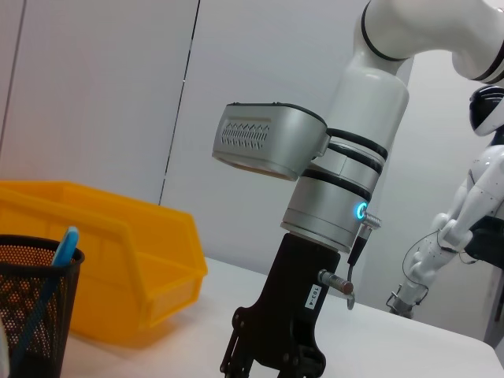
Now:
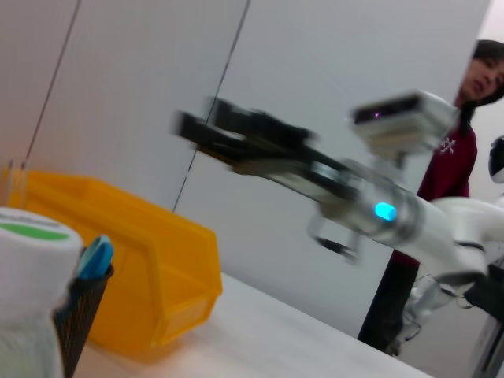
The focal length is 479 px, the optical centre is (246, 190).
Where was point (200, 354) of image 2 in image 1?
[193, 334]
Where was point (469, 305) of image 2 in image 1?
[473, 260]
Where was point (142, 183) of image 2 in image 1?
[120, 182]
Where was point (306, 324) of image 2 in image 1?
hidden
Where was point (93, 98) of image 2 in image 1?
[53, 103]
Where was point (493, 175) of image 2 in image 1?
[475, 128]
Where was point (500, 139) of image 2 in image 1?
[477, 92]
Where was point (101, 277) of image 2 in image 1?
[70, 263]
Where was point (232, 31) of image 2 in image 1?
[188, 20]
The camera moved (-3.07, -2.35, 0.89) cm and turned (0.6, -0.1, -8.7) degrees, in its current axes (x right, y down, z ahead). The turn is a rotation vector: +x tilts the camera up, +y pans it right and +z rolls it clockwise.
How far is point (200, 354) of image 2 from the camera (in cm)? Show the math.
In image 1: (193, 334)
Lens distortion: small
Corrected for the turn = (193, 334) rotated by (-0.6, 0.1, 8.7) degrees = (172, 330)
Parallax in x = 172 − 200 = -28 px
Pixels from centre = 172 − 246 = -74 px
Depth = (focal length × move right − pixels from centre × move ahead) / parallax = (479 × (-3.07) − (-74) × 0.89) / (-28) = (-1470.53 − (-65.86)) / (-28) = -1404.67 / (-28) = 50.2 cm
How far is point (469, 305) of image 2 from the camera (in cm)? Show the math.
In image 1: (473, 260)
Lens distortion: small
Corrected for the turn = (473, 260) rotated by (-0.6, 0.1, 8.7) degrees = (461, 299)
Parallax in x = 461 − 469 = -8 px, too small to triangulate
Depth by eye ≈ 185.5 cm
